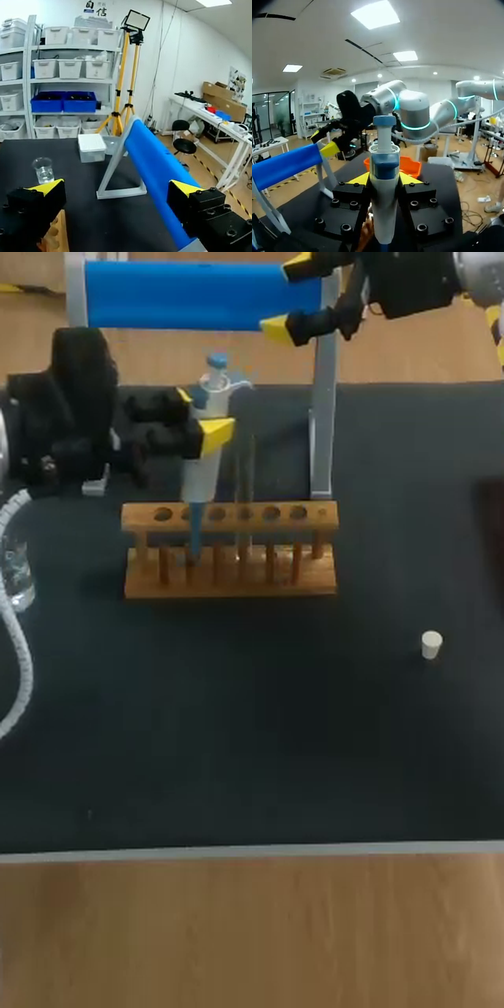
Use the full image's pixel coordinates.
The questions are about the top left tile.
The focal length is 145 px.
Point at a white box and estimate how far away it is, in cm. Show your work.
Position in the image: (92, 148)
Edge pixels: (79, 149), (106, 146)
Span in the image = √((106 − 79)² + (149 − 146)²) = 27 px
Physical span ≈ 10.8 cm
Distance from the camera = focal length × physical span ÷ span in the image = 145 × 10.8 ÷ 27 = 58.0 cm
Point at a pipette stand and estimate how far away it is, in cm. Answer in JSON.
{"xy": [152, 169], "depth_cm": 22.0}
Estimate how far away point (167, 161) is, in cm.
19.8
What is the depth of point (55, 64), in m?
1.457
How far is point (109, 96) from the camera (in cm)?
227.9
